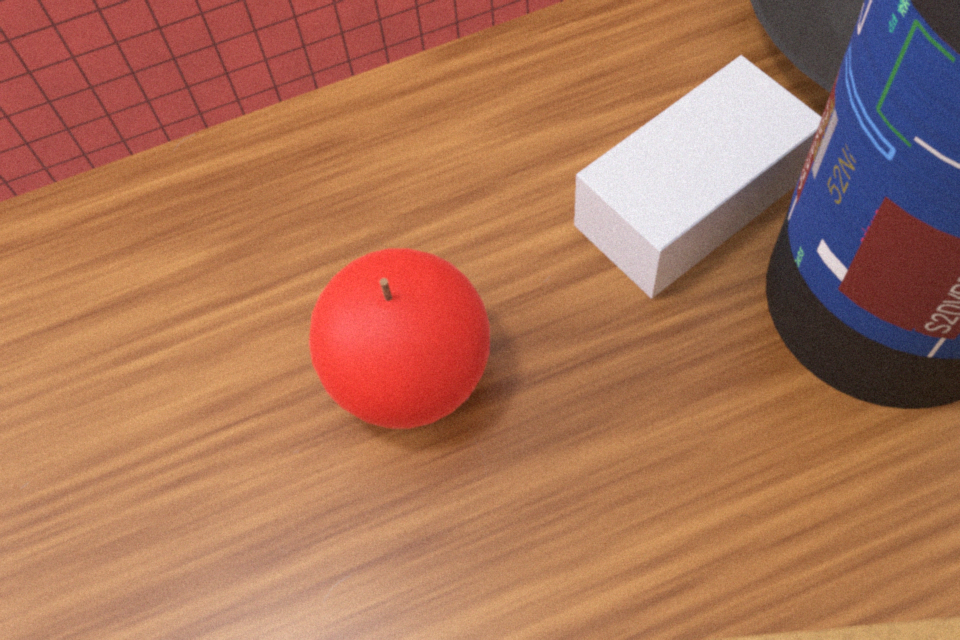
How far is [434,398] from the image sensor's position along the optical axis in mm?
316

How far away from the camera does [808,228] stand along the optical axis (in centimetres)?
30.9

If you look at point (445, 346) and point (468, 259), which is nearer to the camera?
point (445, 346)

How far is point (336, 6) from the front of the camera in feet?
2.563

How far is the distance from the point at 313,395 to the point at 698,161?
0.159 m

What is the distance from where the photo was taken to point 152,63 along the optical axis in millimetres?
757

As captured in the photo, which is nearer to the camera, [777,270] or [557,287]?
[777,270]

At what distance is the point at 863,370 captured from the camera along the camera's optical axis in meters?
0.328

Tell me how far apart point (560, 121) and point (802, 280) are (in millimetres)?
129

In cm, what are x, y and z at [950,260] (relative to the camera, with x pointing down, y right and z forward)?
(-1.6, 12.3, 26.3)

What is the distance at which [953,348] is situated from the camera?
300mm

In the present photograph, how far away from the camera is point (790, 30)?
399mm

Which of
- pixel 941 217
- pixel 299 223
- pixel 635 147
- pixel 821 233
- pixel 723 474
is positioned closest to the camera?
pixel 941 217

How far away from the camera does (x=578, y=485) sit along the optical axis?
13.25 inches

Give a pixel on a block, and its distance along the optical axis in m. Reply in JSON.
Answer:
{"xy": [694, 174], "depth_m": 0.351}

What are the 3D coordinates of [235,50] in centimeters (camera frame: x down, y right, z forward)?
(-20.8, -18.9, 77.8)

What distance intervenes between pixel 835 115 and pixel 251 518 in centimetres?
22.2

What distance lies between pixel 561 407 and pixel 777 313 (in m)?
0.083
